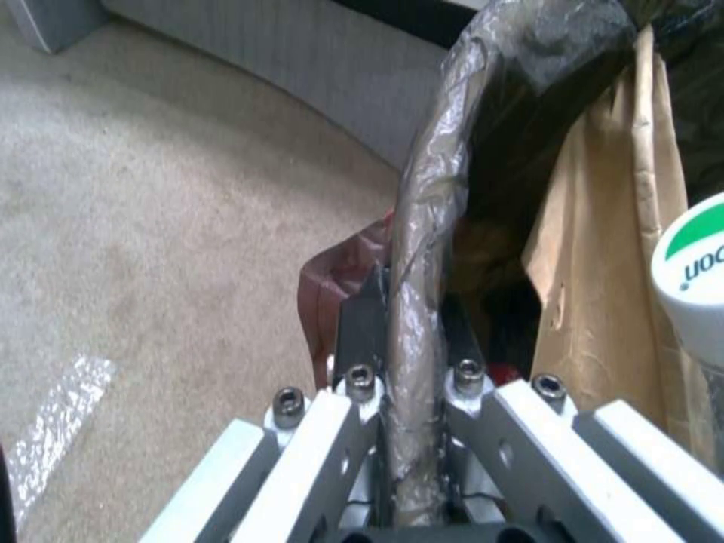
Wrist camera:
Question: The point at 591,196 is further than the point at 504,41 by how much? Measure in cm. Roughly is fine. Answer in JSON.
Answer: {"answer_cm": 3}

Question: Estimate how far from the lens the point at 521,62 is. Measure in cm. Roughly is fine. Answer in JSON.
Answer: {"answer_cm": 13}

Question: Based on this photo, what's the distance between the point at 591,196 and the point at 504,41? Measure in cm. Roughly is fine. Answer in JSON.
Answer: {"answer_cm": 7}

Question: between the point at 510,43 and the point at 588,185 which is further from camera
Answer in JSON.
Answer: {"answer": "point at 588,185"}

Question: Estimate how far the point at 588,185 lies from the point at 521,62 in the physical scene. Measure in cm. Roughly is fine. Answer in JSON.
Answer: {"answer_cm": 6}

